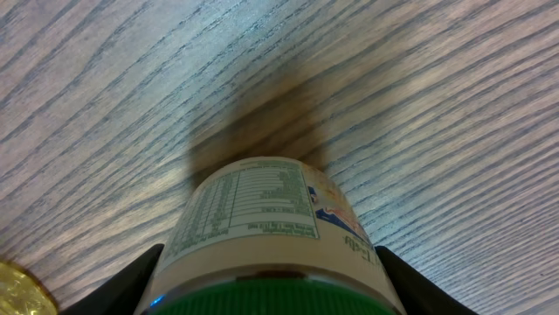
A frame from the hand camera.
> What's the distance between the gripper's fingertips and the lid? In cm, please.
4.2
